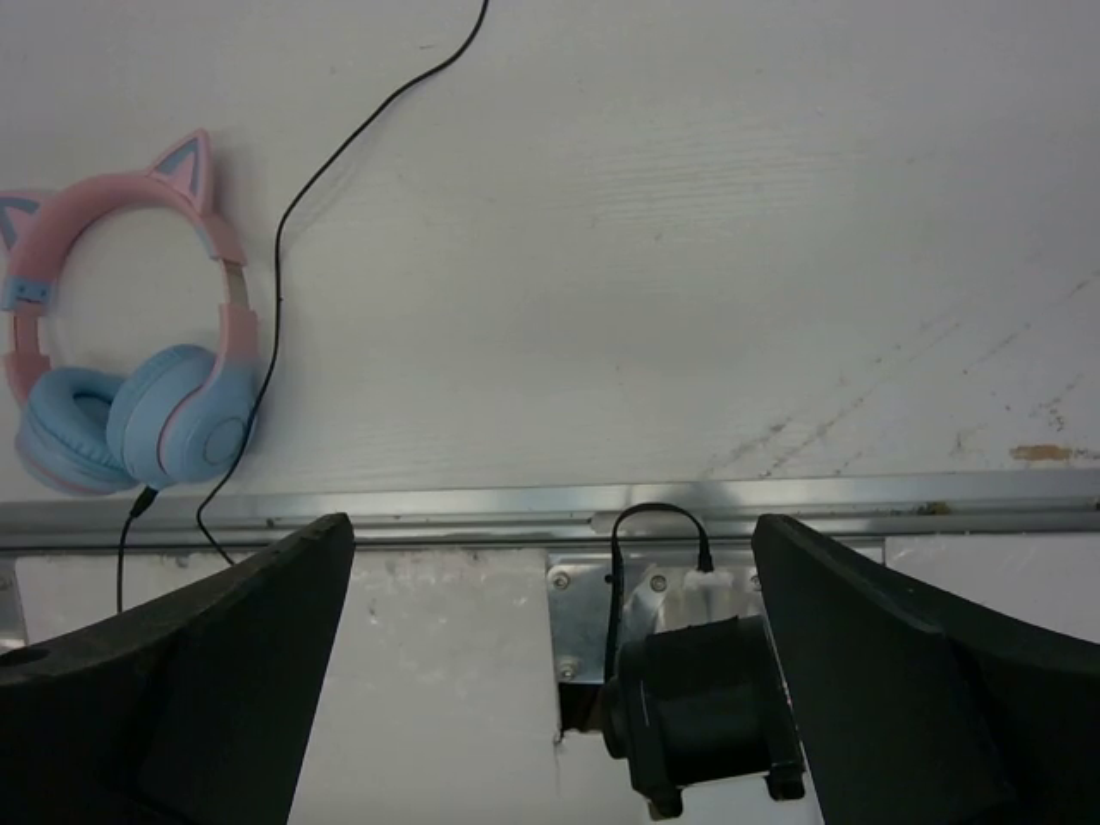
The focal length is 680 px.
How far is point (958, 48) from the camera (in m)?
0.355
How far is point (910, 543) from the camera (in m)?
0.393
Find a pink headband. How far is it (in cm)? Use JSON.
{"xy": [40, 224], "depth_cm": 43.8}
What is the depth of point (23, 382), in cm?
44.0
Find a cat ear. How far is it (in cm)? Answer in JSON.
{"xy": [184, 167], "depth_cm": 41.4}
